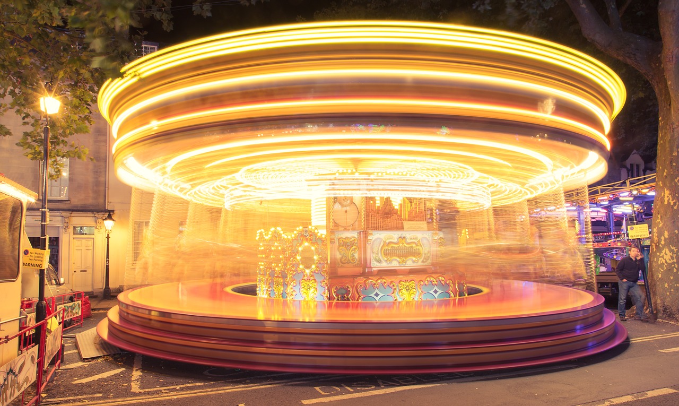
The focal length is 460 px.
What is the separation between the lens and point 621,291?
9539 mm

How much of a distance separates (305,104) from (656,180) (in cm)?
849

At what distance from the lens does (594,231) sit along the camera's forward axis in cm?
2992

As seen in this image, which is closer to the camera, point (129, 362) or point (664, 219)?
point (129, 362)

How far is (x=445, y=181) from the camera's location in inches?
414

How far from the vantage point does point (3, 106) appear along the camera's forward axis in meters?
10.2

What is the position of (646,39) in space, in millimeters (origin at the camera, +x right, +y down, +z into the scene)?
(6539, -3475, 9734)

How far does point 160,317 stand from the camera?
6.22m

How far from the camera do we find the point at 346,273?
782cm

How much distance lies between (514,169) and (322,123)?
185 inches

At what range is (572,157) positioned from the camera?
6.75 metres

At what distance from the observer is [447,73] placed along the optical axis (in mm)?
5035

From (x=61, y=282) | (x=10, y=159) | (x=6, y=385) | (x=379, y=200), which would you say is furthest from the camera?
(x=10, y=159)

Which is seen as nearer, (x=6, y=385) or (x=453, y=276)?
(x=6, y=385)

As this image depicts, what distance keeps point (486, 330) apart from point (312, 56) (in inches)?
150

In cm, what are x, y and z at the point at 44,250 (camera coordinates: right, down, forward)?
(-392, 64, 609)

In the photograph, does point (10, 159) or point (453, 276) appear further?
point (10, 159)

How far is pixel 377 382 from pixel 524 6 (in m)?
9.92

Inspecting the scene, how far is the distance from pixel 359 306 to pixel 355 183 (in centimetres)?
229

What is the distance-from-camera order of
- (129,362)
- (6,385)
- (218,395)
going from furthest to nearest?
(129,362) → (218,395) → (6,385)

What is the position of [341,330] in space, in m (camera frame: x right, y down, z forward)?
(0.03, 1.51, 5.42)

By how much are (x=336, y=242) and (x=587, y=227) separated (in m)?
8.53

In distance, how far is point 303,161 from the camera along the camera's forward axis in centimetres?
773
